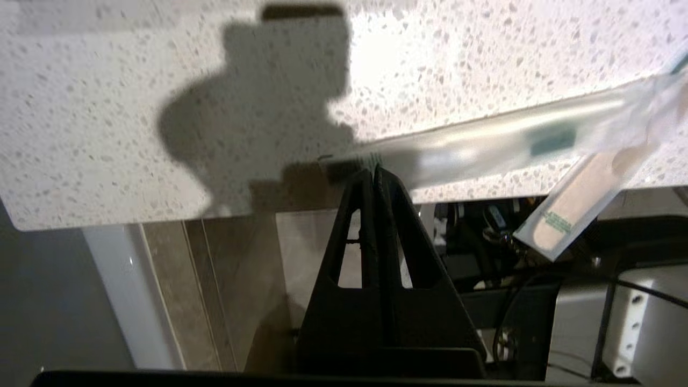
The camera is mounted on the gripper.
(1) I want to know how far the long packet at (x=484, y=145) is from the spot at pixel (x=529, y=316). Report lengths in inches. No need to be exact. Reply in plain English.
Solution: That's roughly 9 inches.
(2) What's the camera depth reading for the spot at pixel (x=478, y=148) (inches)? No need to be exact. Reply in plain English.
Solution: Roughly 8 inches.
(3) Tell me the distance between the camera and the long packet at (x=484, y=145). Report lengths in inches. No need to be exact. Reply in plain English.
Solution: The camera is 8 inches from the long packet at (x=484, y=145).
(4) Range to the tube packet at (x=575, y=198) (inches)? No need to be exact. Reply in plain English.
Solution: It's roughly 9 inches from the lens.
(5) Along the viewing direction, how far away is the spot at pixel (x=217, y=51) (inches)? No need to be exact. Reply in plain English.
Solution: Roughly 8 inches from the viewpoint.
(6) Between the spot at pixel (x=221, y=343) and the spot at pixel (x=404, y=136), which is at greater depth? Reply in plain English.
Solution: The spot at pixel (x=221, y=343) is farther.
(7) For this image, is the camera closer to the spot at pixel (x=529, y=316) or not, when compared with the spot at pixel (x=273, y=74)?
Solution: no
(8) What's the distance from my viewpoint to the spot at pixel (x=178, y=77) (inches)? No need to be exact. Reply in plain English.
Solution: It's about 8 inches away.
